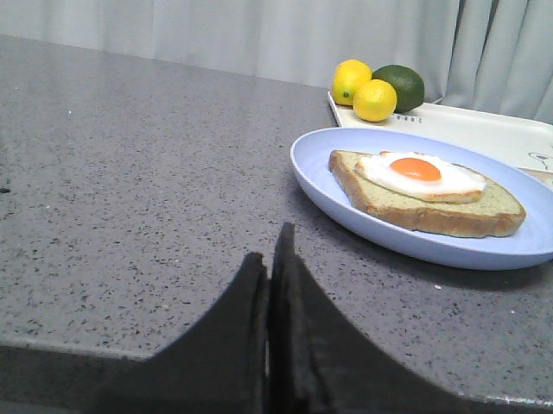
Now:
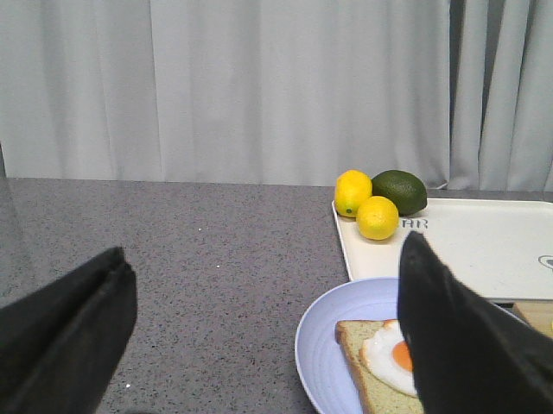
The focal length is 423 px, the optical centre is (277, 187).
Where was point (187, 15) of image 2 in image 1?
out of view
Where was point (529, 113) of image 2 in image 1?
[532, 33]
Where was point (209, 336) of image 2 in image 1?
[198, 153]
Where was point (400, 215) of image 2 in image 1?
[395, 112]
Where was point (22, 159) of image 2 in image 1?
[2, 13]
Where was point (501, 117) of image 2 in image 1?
[505, 33]
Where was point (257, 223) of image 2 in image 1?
[249, 98]
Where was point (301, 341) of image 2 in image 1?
[296, 155]
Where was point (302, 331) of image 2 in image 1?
[298, 147]
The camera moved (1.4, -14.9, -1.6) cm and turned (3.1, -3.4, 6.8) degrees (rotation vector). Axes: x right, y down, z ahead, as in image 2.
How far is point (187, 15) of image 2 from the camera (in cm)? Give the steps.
Same point in image 1: out of view, so can't triangulate
Depth by eye ≈ 68.5 cm
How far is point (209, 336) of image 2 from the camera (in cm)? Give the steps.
Same point in image 1: (198, 153)
Lens distortion: small
Corrected for the turn = (198, 153) rotated by (-3.1, 3.4, -6.8) degrees = (222, 184)
Shift in y = 184 − 336 = -152 px
Pixels from centre = 184 − 187 = -3 px
Depth = (focal length × move down − pixels from centre × move ahead) / shift = (423 × (-14.9) − (-3) × (-1.6)) / (-152) = (-6302.7 − 4.8) / (-152) = -6307.5 / (-152) = 41.5 cm
